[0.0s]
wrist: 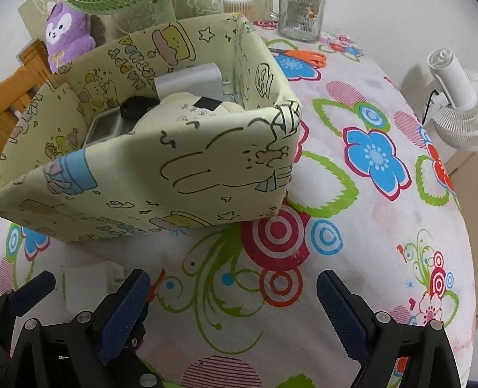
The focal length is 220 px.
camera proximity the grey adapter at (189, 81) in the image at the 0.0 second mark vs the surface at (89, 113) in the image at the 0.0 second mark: grey adapter at (189, 81) in the image at the 0.0 second mark
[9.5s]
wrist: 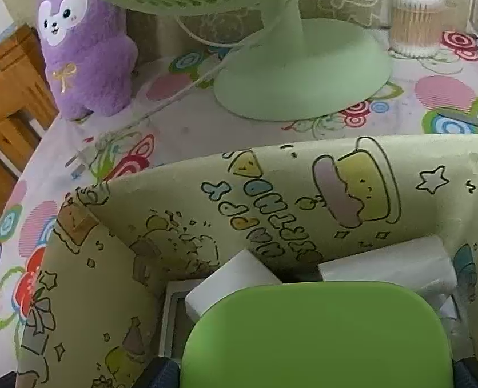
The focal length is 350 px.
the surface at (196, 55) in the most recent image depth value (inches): 16.8
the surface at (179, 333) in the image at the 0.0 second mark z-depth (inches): 4.7
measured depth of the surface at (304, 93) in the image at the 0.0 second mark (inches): 8.7
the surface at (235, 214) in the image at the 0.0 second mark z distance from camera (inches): 5.1
